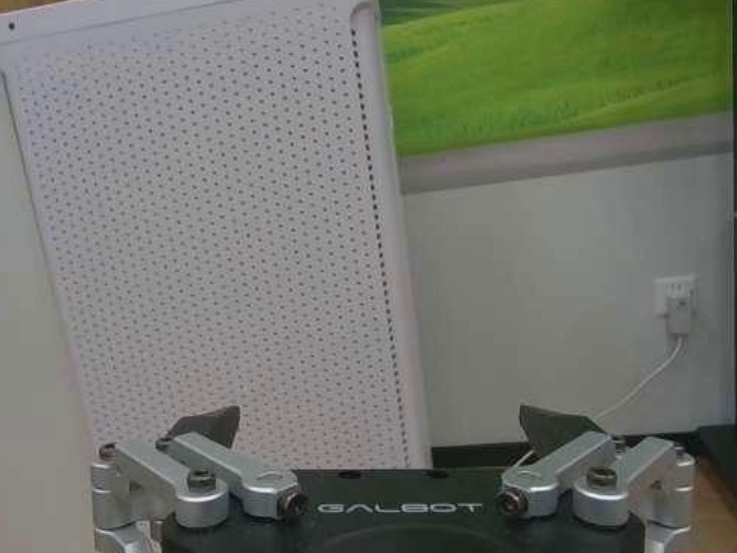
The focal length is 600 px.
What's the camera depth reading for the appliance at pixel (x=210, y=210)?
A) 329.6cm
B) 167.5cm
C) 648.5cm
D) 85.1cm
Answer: D
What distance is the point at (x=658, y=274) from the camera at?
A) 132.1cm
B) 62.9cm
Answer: A
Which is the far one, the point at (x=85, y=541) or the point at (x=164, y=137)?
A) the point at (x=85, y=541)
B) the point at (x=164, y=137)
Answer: A
